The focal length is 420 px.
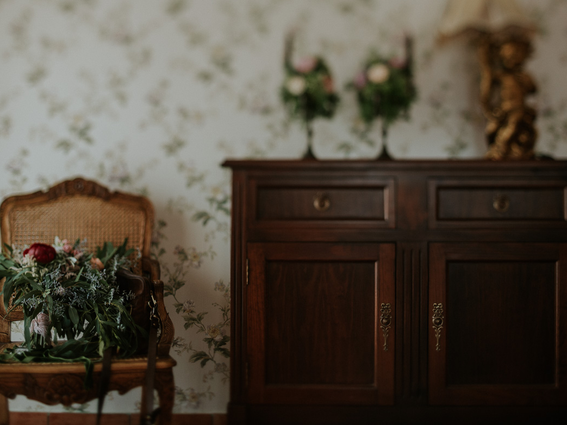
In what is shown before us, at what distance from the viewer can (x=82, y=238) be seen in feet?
6.17

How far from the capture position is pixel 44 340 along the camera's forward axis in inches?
59.6

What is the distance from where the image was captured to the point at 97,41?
2.07 metres

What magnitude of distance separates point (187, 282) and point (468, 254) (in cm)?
129

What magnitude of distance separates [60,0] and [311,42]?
1262 millimetres

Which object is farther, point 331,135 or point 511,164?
point 331,135

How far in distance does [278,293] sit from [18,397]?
148 centimetres

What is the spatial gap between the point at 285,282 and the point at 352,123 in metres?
0.93

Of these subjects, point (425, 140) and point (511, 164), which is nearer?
point (511, 164)

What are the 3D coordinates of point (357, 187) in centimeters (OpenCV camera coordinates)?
(28, -9, 159)

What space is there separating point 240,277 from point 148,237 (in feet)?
1.84

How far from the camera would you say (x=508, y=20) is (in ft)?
6.08

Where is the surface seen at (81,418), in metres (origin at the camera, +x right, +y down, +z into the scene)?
(-0.98, 1.00, 2.02)

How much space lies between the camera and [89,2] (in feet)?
6.79

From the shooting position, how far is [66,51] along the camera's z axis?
207cm

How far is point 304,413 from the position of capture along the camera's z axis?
159 cm

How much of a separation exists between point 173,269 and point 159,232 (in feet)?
0.64

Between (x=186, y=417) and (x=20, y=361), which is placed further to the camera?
(x=186, y=417)

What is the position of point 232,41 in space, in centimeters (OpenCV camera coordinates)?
(-25, -85, 208)

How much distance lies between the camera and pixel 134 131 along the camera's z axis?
2.07 m

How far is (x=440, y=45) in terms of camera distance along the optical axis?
6.84ft
